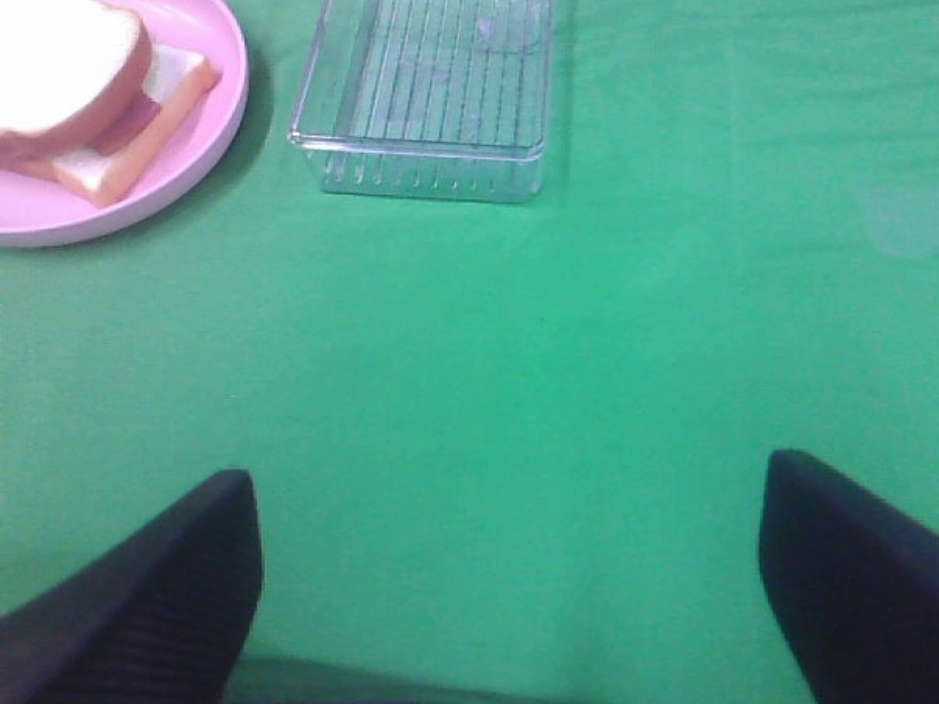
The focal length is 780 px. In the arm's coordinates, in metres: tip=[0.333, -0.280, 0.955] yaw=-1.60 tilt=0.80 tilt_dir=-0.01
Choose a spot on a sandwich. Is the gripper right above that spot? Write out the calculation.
Sandwich: at (70, 84)
Going straight down, the gripper lands at: (494, 619)
Offset right in the image: about -0.216 m
Offset up in the image: about 0.257 m
Image right, in the arm's axes = (cos(yaw), sin(yaw)) = (cos(-1.60), sin(-1.60)) = (-0.029, -1.000)
Image up, in the arm's axes = (-sin(yaw), cos(yaw)) = (1.000, -0.029)
Move = offset right * image right + offset up * image up = -0.216 * (-0.029, -1.000) + 0.257 * (1.000, -0.029) = (0.263, 0.209) m
New position = tip + move = (0.333, -0.280) + (0.263, 0.209) = (0.596, -0.071) m
Distance to move = sqrt(0.263^2 + 0.209^2) = 0.336 m
Lined up (within 0.02 m)? 0.336 >= 0.02, so no
